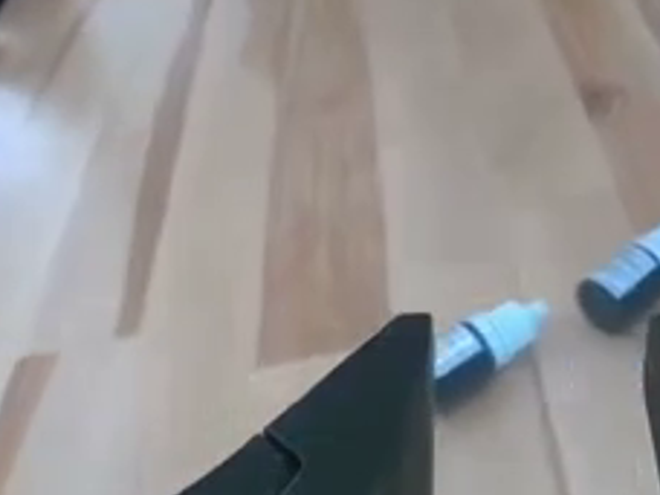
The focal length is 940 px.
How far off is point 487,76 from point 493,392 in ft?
0.598

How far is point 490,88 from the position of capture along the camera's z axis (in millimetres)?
409

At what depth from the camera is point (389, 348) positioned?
3.78 inches

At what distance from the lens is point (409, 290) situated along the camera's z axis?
12.79 inches

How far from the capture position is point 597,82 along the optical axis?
1.290 feet

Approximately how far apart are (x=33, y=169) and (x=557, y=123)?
0.239 meters

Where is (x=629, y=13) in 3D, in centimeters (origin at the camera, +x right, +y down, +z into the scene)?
(14.4, -11.2, 43.1)

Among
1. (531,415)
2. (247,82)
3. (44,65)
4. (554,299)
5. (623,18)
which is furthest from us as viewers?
(44,65)

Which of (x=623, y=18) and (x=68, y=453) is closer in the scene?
(x=68, y=453)

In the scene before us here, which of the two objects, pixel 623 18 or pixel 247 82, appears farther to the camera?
pixel 247 82

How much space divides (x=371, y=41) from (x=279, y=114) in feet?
0.227

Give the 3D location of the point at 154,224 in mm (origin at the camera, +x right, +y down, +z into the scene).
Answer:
(-69, -10, 391)

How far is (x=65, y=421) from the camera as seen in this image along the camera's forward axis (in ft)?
1.046

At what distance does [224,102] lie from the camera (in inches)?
17.94

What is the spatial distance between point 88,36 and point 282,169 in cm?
21.2

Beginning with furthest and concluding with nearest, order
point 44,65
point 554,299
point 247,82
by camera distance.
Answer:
1. point 44,65
2. point 247,82
3. point 554,299

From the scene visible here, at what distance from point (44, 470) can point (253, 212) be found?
12.5 cm

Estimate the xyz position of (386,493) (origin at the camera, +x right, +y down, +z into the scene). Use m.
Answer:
(0.005, 0.019, 0.073)

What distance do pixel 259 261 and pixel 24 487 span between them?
10.8 cm

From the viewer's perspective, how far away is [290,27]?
500 millimetres

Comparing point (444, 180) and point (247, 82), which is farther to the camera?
point (247, 82)

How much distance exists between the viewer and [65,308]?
0.364m

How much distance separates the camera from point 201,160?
0.419 m
